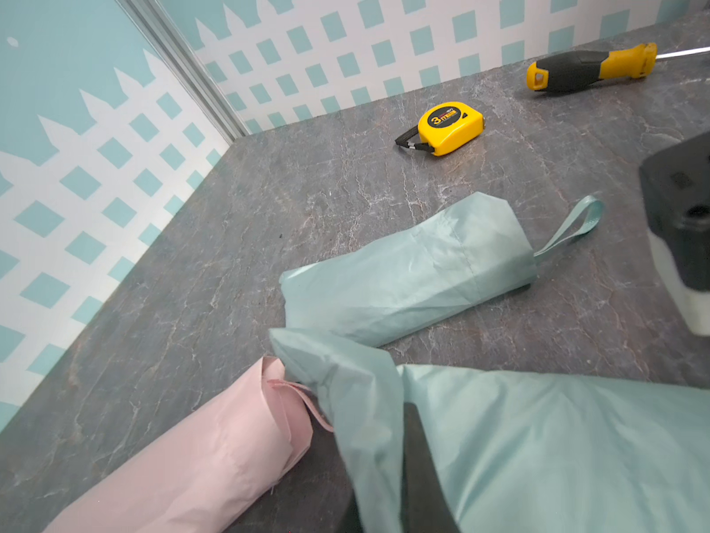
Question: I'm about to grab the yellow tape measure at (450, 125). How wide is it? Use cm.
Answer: ~7.2 centimetres.

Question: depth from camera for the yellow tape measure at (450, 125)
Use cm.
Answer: ~30.0 centimetres.

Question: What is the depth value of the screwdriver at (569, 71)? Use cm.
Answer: ~29.3 centimetres.

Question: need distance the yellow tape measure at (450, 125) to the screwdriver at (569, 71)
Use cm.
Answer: ~12.4 centimetres.

